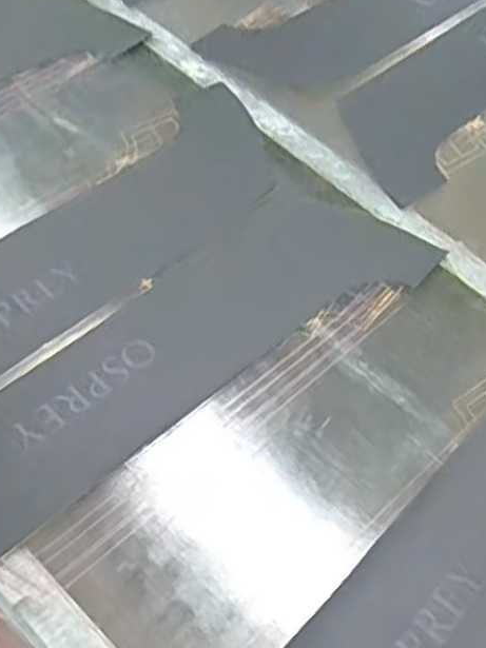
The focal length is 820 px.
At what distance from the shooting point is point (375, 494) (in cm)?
71.0

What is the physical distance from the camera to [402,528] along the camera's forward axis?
68.4 centimetres

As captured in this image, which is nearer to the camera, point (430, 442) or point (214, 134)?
point (430, 442)

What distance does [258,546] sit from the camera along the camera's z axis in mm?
680

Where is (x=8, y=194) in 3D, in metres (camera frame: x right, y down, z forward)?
(-0.246, -0.136, 0.891)

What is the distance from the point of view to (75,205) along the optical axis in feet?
2.842

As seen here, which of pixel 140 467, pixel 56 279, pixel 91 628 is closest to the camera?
pixel 91 628

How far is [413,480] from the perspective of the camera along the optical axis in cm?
71.6

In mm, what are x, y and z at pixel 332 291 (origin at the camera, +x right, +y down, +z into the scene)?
(90, -33, 819)

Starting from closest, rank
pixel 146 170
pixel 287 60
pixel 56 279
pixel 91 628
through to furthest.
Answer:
pixel 91 628, pixel 56 279, pixel 146 170, pixel 287 60

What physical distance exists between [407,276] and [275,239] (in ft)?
0.462

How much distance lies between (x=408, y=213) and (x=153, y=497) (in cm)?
41.9

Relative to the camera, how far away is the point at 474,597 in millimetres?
651

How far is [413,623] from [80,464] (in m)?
0.319

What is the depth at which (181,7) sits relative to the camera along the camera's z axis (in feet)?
3.552

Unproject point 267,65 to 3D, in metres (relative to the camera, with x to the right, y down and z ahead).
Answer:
(0.031, -0.315, 1.016)

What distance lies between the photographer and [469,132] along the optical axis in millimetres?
948

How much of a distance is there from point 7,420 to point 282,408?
0.246m

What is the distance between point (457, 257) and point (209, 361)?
0.945 feet

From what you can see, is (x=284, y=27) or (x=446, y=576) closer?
(x=446, y=576)

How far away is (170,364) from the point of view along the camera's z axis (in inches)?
30.69

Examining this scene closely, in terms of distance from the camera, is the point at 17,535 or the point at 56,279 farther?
the point at 56,279
